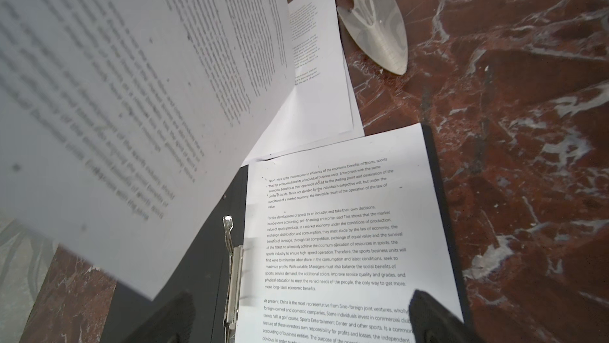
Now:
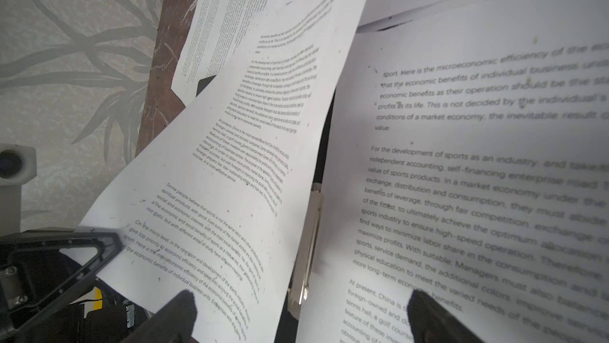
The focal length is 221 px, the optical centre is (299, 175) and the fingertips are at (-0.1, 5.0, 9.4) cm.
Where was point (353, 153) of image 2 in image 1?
[258, 222]
